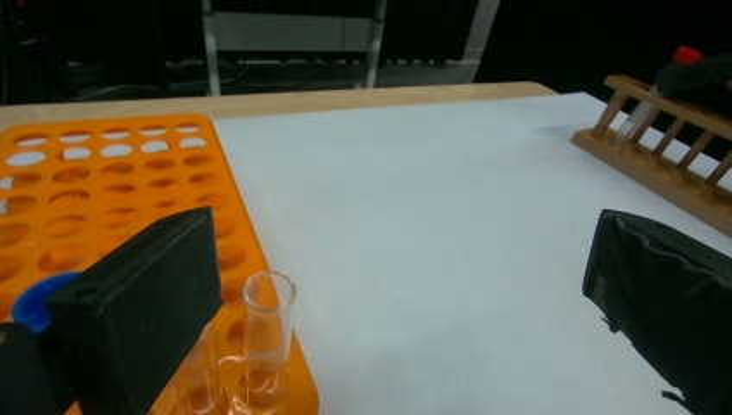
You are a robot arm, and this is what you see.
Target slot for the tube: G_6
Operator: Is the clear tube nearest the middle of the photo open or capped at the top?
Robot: Open at the top
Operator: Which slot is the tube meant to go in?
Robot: The tube is meant to go in slot G_6.
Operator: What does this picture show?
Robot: A gripper's two dark fingers are seen over a table with an orange rack holding clear tubes on the left and a wooden rack with a red-capped tube on the right.
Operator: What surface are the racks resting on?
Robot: They are on a table with a white covering and a light wooden edge.
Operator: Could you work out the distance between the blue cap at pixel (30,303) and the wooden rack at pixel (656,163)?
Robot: It's about 53.8 cm.
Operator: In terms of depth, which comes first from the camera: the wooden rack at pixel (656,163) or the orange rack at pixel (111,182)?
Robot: The orange rack is closer.
